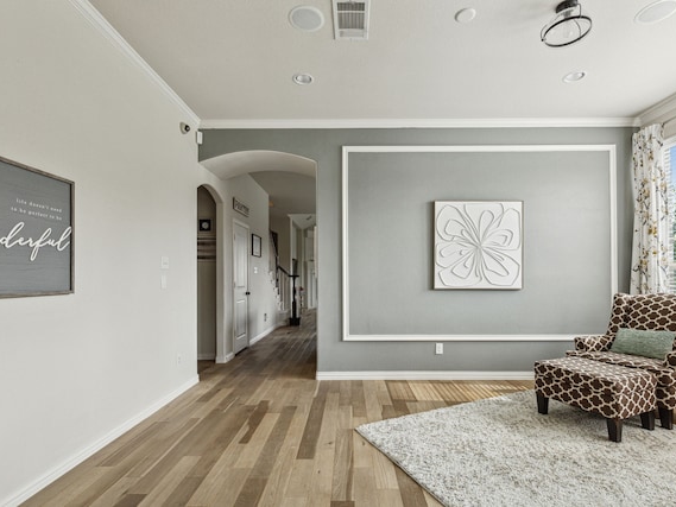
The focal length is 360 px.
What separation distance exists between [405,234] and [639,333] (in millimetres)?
2256

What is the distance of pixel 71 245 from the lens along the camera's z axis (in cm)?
223

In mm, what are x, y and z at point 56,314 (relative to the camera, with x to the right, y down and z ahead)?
(-1602, 346, 2129)

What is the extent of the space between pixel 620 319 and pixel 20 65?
470 cm

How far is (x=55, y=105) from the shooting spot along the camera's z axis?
84.0 inches

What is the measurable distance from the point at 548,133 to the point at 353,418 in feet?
11.9

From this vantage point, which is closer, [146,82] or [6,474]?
[6,474]

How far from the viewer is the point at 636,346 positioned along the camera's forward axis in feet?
9.71

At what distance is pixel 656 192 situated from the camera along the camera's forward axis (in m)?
3.66

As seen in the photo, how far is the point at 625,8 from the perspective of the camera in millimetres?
2257

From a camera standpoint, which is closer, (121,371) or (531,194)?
(121,371)

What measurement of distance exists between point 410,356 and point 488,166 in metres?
2.29

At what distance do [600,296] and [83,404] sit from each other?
15.7 feet

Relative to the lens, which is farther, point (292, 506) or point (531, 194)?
point (531, 194)

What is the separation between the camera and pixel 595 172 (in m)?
3.96

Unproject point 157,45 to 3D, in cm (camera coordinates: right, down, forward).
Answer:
(-133, -153, 273)

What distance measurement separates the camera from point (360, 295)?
4041mm

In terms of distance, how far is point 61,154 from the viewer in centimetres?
218

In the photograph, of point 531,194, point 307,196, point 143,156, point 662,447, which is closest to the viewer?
point 662,447

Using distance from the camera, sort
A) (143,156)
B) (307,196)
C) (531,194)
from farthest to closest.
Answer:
(307,196) > (531,194) > (143,156)

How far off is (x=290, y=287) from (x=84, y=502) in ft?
25.1

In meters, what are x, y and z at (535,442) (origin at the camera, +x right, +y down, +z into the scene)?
(1.35, 1.29, 2.44)

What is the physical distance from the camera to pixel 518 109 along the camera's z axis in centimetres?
374
